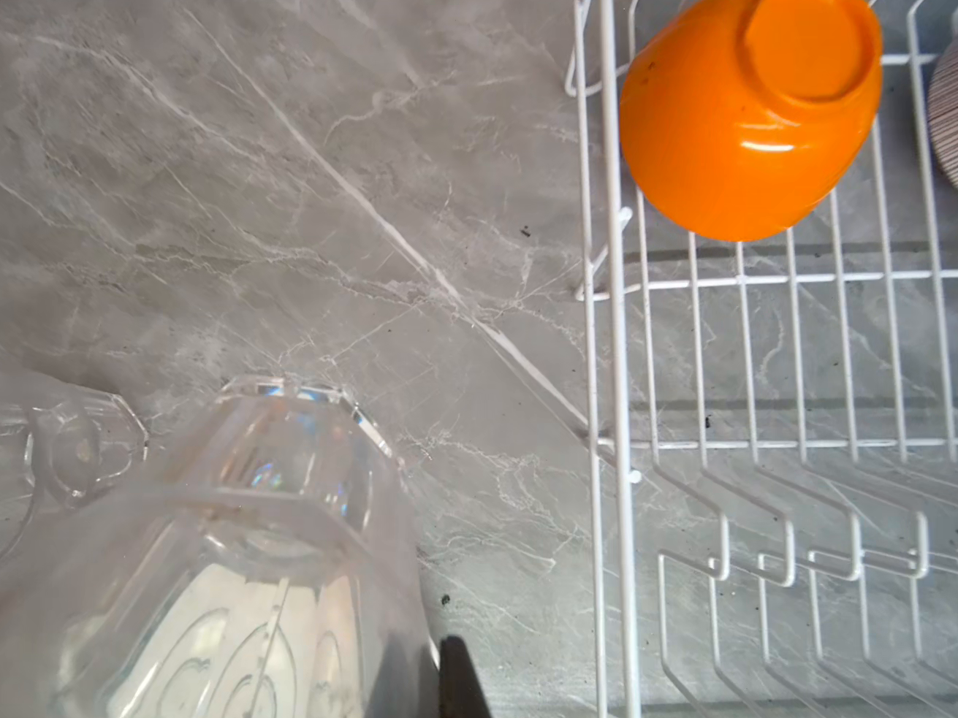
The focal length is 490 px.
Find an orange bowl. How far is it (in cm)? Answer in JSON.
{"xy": [753, 88], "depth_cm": 20.4}
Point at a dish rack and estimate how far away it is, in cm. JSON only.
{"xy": [864, 523], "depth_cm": 27.0}
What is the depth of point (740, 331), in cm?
27.6
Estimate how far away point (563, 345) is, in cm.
27.6
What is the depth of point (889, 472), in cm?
27.2
